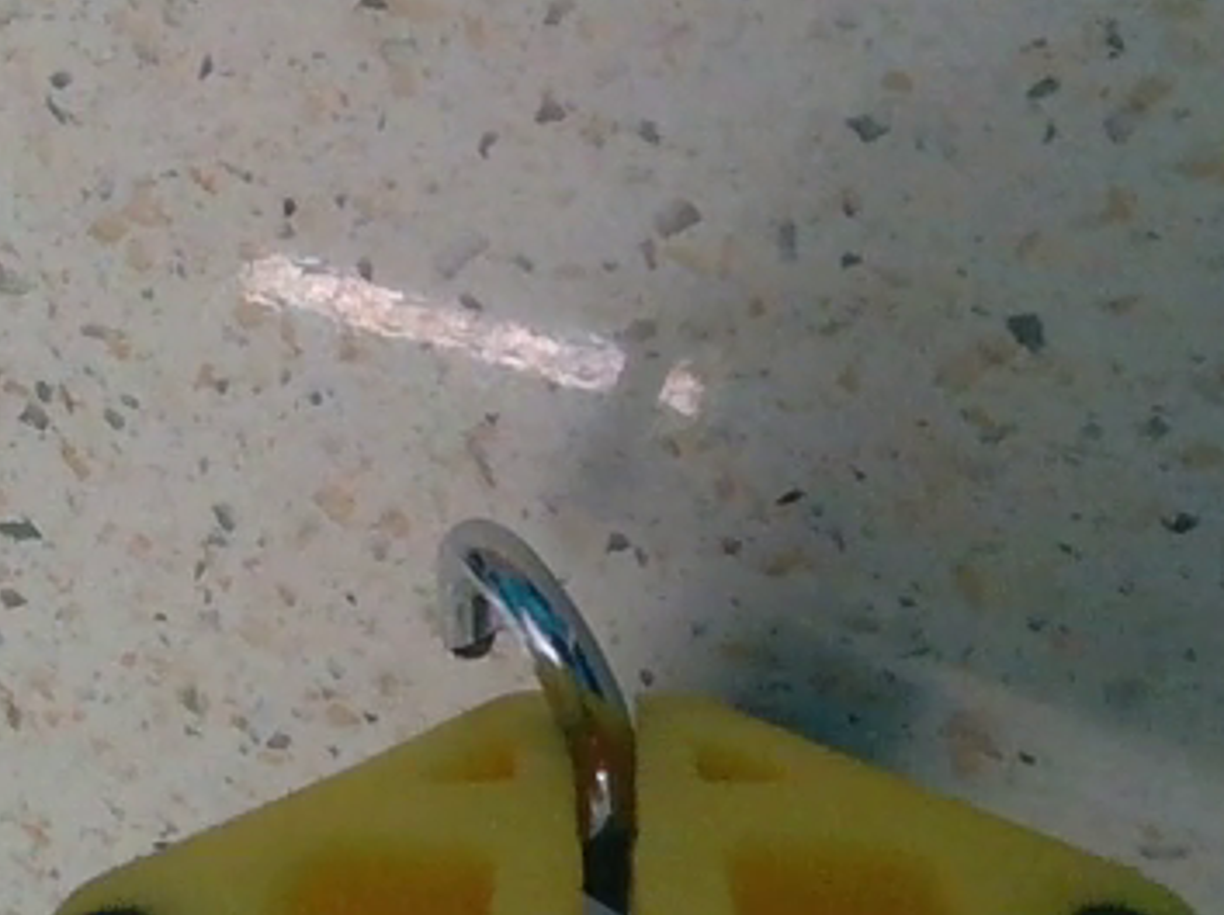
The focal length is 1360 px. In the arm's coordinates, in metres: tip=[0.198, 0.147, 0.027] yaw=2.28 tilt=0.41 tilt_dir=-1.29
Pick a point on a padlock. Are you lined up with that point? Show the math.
Padlock: at (553, 649)
Where the gripper would land: (696, 617)
Offset right in the picture: about -0.003 m
Offset up in the picture: about 0.009 m, after correcting for the viewing angle (in raw pixels, the point is below the landing spot)
Picture right, in the arm's axes = (cos(yaw), sin(yaw)) = (cos(2.28), sin(2.28)) = (-0.651, 0.759)
Picture up, in the arm's axes = (-sin(yaw), cos(yaw)) = (-0.759, -0.651)
Move = offset right * picture right + offset up * picture up = -0.003 * (-0.651, 0.759) + 0.009 * (-0.759, -0.651) = (-0.005, -0.008) m
New position = tip + move = (0.198, 0.147) + (-0.005, -0.008) = (0.193, 0.139) m
Distance to move = sqrt((-0.005)^2 + (-0.008)^2) = 0.009 m
Lined up (within 0.02 m)? 0.009 < 0.02, so yes
